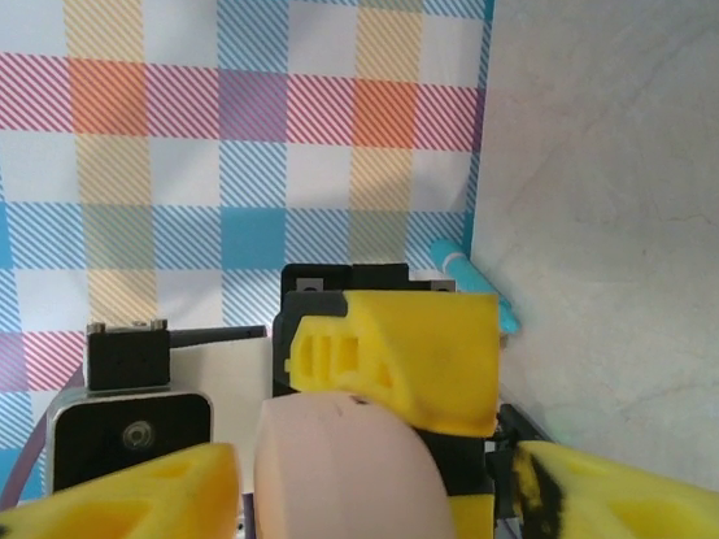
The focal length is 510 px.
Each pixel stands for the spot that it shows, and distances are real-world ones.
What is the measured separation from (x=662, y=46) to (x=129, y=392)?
405 mm

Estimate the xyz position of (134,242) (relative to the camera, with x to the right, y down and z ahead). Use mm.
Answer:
(-300, -36, 681)

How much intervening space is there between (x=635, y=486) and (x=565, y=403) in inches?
17.54

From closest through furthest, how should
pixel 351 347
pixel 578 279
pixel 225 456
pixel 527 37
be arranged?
pixel 225 456 → pixel 351 347 → pixel 578 279 → pixel 527 37

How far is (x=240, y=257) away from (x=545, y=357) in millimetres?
419

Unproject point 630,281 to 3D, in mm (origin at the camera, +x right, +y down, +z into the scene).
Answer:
(211, 9, 392)

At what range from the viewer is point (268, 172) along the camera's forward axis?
2.263ft

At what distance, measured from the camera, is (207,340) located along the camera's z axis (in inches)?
7.03

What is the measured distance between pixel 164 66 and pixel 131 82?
0.145 feet

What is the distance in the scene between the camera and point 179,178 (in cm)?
67.2

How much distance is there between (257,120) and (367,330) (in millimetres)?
622

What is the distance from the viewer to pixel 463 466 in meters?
0.104

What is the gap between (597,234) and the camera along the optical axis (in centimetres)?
43.0

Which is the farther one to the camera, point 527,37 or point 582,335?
point 527,37

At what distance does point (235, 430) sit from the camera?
169 millimetres

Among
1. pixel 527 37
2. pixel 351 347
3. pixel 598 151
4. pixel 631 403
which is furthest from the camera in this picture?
pixel 527 37

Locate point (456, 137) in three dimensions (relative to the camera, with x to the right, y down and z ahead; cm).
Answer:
(13.7, -18.8, 72.4)

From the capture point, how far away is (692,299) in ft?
1.094

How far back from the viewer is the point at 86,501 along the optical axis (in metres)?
0.069

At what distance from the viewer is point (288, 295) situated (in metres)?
0.141

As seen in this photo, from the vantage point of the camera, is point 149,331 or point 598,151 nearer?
point 149,331

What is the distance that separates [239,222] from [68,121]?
0.785 ft

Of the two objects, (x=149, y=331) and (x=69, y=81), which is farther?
(x=69, y=81)
